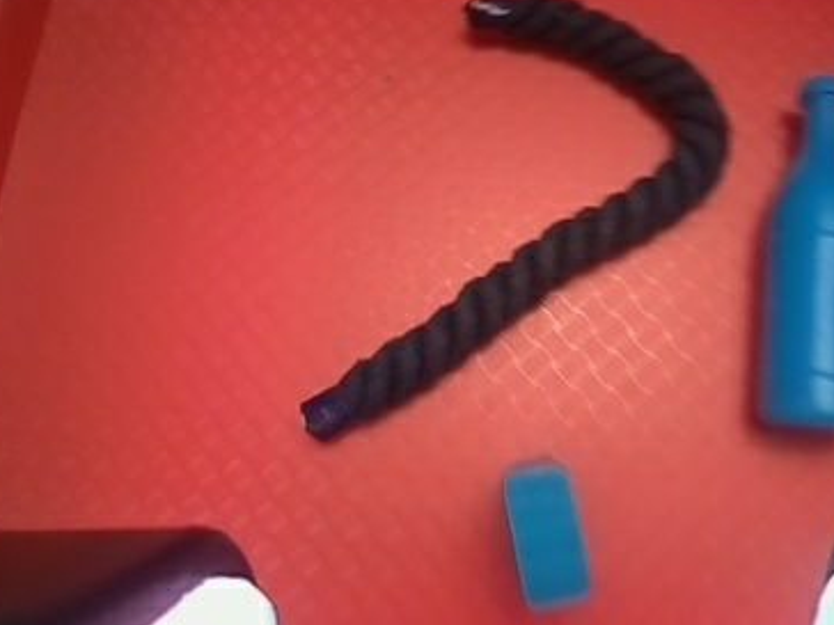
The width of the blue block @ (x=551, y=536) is 1.6 centimeters.
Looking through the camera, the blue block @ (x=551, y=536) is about 17.3 centimeters away.
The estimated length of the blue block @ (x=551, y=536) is 3.2 centimeters.
